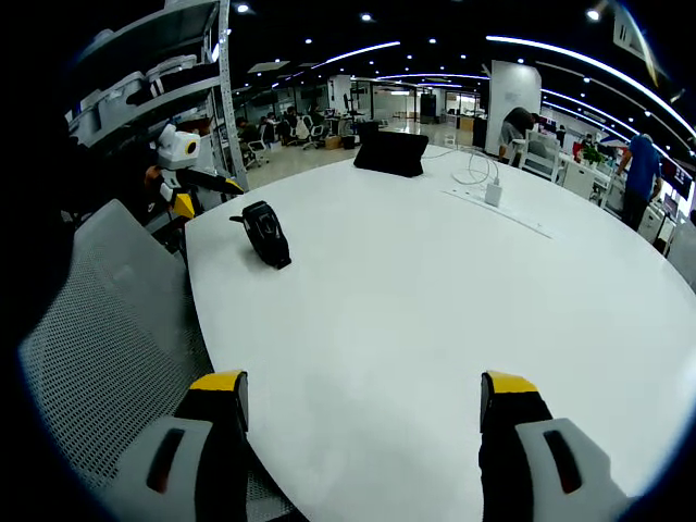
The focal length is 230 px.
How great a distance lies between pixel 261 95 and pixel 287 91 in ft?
2.353

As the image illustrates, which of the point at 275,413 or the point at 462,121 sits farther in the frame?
the point at 462,121

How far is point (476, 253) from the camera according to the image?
334mm

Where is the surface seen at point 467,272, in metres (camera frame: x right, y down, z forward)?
(0.157, 0.007, 0.304)

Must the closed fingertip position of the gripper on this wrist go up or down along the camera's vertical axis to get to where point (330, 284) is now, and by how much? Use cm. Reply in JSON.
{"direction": "up", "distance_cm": 3.9}

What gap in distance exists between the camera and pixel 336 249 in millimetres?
364

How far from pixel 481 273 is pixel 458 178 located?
44.6cm

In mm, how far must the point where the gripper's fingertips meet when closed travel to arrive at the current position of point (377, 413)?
83

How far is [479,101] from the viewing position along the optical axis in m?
4.078

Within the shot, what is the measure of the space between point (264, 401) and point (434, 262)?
282 millimetres

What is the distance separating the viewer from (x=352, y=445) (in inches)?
5.95

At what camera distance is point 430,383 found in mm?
190

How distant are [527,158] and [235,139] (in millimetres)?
3069

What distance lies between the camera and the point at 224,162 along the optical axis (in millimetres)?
1314

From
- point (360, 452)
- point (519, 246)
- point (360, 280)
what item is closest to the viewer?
point (360, 452)

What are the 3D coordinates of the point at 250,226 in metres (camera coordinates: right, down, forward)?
(-0.161, -0.061, 0.320)

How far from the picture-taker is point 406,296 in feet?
0.915

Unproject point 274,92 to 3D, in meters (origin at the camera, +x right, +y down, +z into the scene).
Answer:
(-2.202, -4.662, 4.587)

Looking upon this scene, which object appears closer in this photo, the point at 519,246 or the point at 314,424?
the point at 314,424

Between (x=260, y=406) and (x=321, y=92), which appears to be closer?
(x=260, y=406)

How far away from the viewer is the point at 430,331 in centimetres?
23.7

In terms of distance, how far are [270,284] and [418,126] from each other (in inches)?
238.31

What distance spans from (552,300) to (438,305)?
0.611 ft

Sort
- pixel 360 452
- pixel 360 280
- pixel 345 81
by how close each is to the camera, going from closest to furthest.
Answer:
pixel 360 452, pixel 360 280, pixel 345 81

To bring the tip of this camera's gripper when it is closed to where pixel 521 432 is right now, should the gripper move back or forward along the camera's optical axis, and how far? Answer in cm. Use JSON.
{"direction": "back", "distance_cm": 7.6}

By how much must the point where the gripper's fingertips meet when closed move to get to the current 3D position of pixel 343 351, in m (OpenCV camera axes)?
(-0.018, 0.025, 0.100)

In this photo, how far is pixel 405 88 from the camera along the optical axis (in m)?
4.871
